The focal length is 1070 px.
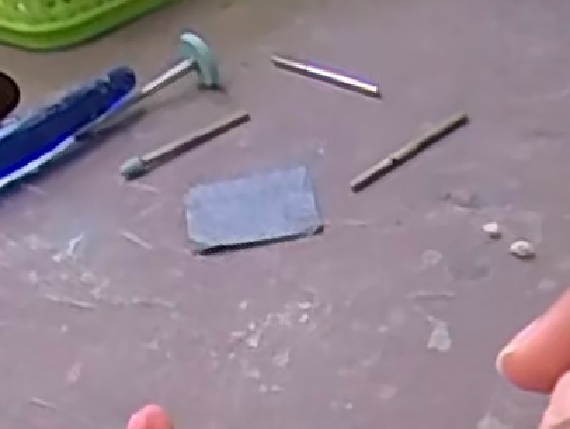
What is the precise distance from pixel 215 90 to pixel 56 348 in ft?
0.390

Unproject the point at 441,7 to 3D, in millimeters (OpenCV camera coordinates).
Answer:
(52, -68, 356)

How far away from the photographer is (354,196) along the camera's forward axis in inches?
10.53

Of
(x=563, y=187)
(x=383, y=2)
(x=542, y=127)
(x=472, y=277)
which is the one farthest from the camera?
(x=383, y=2)

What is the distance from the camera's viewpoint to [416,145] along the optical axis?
0.279 m

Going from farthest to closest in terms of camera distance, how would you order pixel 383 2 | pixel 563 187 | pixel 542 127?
1. pixel 383 2
2. pixel 542 127
3. pixel 563 187

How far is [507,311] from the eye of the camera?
0.219m

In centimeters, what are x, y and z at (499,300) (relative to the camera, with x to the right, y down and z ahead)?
(4.5, 1.8, 22.3)

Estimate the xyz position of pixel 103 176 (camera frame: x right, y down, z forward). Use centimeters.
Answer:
(-4.8, -1.0, 29.4)

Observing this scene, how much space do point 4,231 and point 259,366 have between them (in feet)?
0.306

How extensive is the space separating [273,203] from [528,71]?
92mm

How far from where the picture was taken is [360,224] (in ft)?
0.842

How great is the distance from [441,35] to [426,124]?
5.5 centimetres

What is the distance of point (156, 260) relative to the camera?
25.8 centimetres

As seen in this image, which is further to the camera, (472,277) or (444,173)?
(444,173)

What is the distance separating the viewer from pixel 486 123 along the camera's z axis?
287mm

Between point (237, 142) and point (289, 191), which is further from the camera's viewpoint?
point (237, 142)

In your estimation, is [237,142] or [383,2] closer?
[237,142]

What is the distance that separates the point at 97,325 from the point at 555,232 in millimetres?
104

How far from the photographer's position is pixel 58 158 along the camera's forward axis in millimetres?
307

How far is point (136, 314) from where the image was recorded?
0.240 meters

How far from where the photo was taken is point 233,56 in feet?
1.138

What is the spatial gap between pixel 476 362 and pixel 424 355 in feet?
0.038
